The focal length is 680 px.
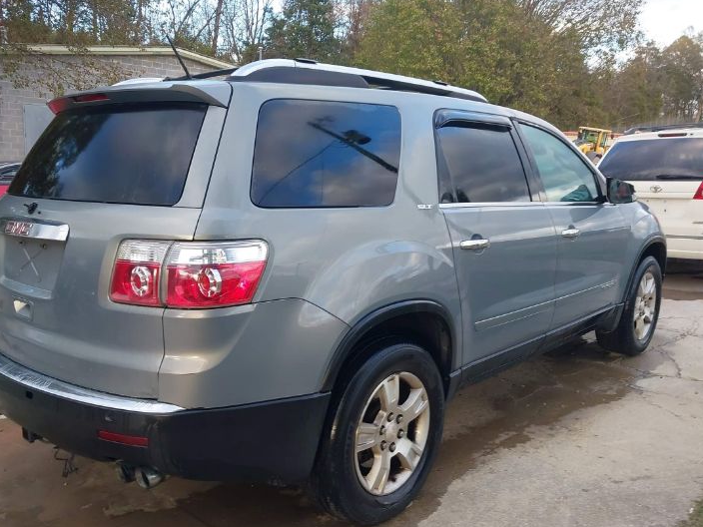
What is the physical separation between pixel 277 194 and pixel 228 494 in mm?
1612

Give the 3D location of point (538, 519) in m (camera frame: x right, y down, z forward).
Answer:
(0.85, 1.16, 3.09)

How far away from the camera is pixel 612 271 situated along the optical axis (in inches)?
190

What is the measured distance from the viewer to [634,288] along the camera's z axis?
5173 mm

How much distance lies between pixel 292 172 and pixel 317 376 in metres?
0.79

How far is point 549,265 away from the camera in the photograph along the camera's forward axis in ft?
13.2

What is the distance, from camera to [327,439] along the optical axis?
2.70 meters

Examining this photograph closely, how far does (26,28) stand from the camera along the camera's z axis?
14506 millimetres

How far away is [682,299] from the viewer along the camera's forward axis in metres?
7.70

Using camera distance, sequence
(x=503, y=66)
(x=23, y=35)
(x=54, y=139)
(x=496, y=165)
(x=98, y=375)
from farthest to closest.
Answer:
(x=503, y=66)
(x=23, y=35)
(x=496, y=165)
(x=54, y=139)
(x=98, y=375)

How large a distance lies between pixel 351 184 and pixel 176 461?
4.25 feet

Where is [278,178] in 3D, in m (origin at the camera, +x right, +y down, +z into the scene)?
(-0.28, -0.32, 2.60)

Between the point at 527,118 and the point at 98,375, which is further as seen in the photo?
the point at 527,118

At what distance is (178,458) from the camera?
2.34m

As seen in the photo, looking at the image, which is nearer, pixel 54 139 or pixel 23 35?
pixel 54 139

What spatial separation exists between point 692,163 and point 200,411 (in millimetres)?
7463

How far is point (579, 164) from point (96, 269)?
3399 millimetres

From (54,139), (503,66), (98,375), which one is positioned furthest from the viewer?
(503,66)

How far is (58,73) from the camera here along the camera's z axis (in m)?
15.8

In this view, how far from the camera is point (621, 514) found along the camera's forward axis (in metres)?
3.12

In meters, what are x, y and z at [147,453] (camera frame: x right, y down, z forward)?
(-0.71, 0.66, 2.35)

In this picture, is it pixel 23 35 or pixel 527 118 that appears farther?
pixel 23 35

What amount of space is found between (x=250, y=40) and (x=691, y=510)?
129ft
